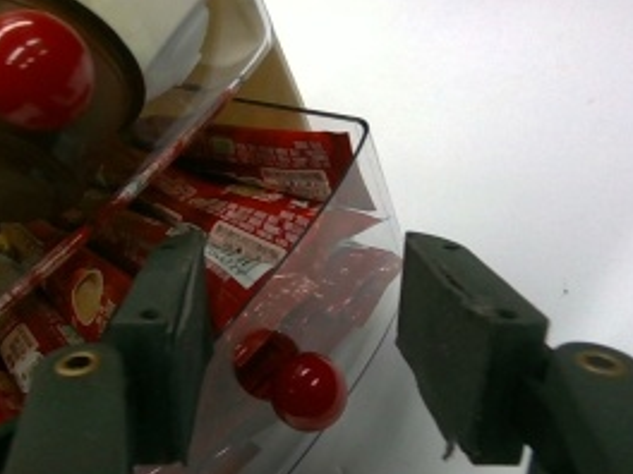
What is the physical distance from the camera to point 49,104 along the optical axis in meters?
0.073

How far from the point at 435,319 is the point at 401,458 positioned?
8.6cm

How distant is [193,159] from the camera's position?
17.4 centimetres

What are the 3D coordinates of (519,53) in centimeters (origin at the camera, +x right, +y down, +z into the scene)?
(10.1, -9.2, 27.2)

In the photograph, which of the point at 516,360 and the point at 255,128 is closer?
the point at 516,360

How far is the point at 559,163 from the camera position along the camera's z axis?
214mm

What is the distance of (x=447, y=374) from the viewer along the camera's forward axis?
0.280ft

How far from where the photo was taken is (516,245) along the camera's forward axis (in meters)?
0.195

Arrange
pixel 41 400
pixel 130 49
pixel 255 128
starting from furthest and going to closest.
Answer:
pixel 255 128
pixel 130 49
pixel 41 400

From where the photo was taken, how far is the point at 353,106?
288 mm

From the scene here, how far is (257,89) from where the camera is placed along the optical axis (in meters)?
0.149

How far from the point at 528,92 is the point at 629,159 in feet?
0.201

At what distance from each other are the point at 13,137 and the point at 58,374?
0.045 metres

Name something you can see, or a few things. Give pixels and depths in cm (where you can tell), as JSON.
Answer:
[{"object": "drawer", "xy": [332, 247]}, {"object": "red knob", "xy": [308, 389], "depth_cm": 9.6}]

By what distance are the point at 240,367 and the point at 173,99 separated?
63mm

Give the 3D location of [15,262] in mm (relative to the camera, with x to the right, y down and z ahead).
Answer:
(-63, 5, 103)

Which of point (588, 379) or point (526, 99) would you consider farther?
point (526, 99)

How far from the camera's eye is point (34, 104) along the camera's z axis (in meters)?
0.072
